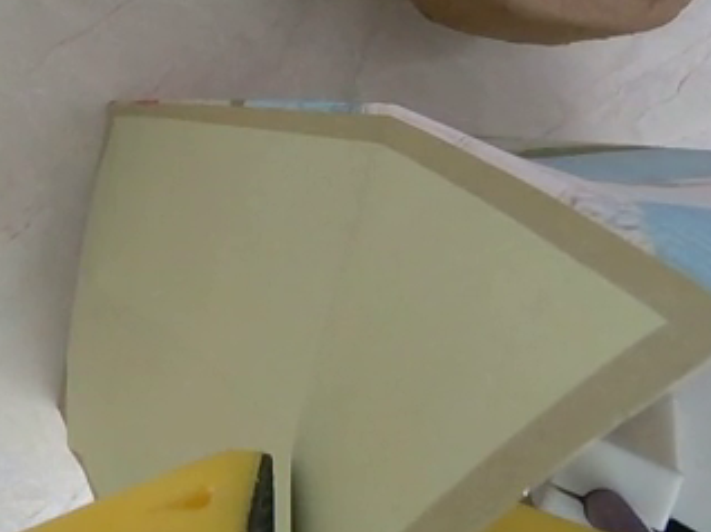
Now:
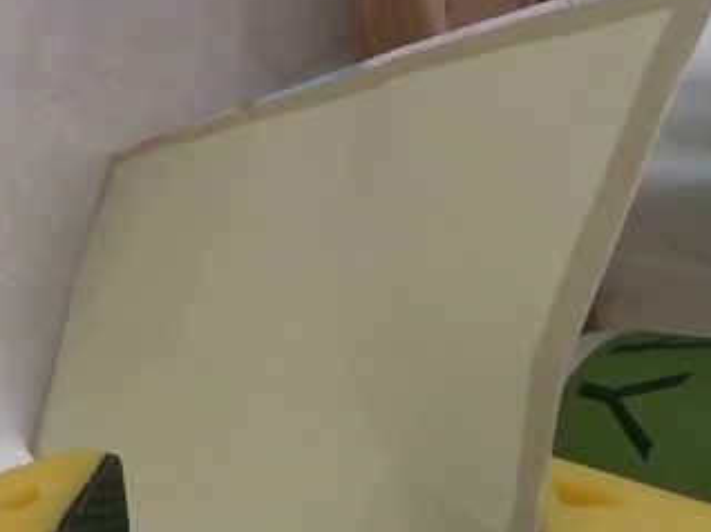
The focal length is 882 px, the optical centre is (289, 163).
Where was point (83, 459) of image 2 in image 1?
on the gripper
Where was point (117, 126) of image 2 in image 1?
[134, 63]
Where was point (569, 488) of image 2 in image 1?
on the gripper
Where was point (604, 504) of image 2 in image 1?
on the gripper
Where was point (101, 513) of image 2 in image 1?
on the gripper
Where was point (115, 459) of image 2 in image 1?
on the gripper
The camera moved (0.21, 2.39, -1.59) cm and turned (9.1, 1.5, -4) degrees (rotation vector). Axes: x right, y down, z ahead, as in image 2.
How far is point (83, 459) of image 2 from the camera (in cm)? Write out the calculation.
Same point in image 1: it moves with the camera, so can't triangulate
Depth by eye ≈ 8.6 cm
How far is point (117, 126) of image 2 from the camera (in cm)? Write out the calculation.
Same point in image 1: (134, 63)
Lens distortion: small
Without the rotation = (134, 63) rotated by (-9.1, -1.5, 4) degrees = (114, 192)
Parallax in y = 192 - 126 = 66 px
Pixels from centre = 192 - 163 = 29 px
Depth = (focal length * move down - pixels from centre * move ahead) / parallax = (882 * 2.39 - 29 * (-1.59)) / 66 = (2107.98 - (-46.11)) / 66 = 2154.09 / 66 = 32.6 cm
